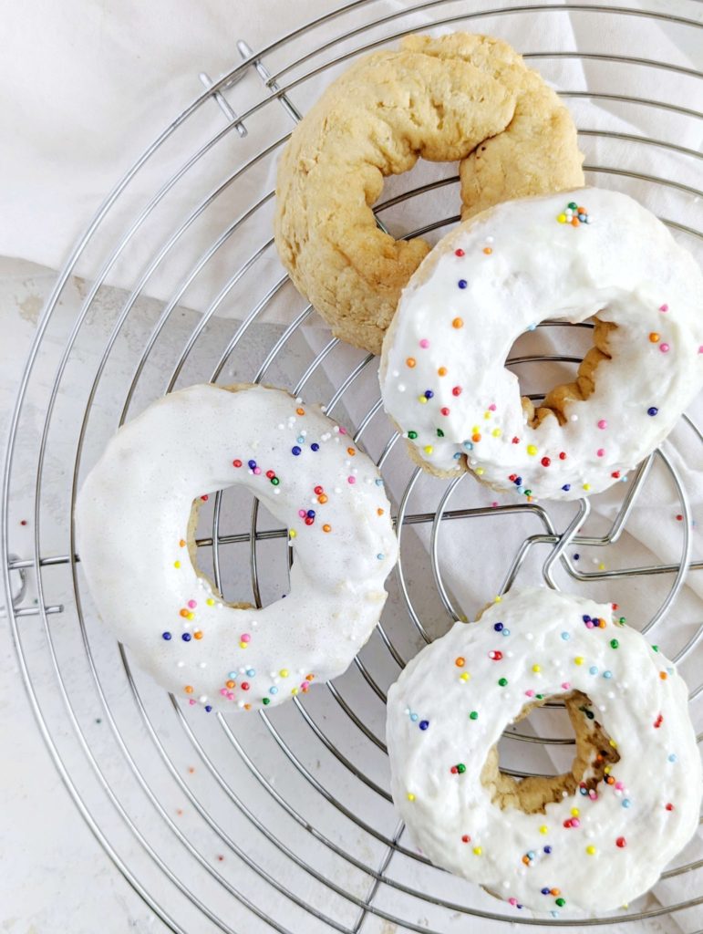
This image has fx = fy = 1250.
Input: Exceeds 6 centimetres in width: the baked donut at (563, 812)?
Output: yes
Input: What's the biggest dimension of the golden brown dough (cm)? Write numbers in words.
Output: eight centimetres
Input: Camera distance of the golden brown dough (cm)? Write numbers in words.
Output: thirty-three centimetres
